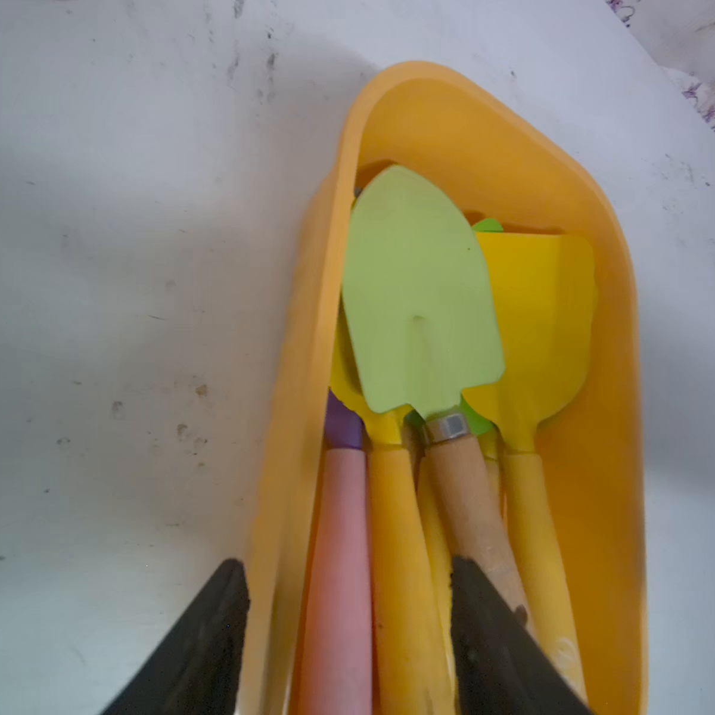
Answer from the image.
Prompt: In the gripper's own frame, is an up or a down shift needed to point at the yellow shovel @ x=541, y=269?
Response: Up.

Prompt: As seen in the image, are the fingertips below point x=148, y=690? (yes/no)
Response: No.

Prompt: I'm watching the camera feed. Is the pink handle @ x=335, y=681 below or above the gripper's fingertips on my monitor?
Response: Below.

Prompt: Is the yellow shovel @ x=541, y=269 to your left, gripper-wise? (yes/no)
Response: No.

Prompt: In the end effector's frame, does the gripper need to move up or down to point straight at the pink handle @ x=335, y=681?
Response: Down.

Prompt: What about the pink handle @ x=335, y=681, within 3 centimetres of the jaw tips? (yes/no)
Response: No.

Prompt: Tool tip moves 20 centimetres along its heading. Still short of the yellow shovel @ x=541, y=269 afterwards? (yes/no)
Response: No.

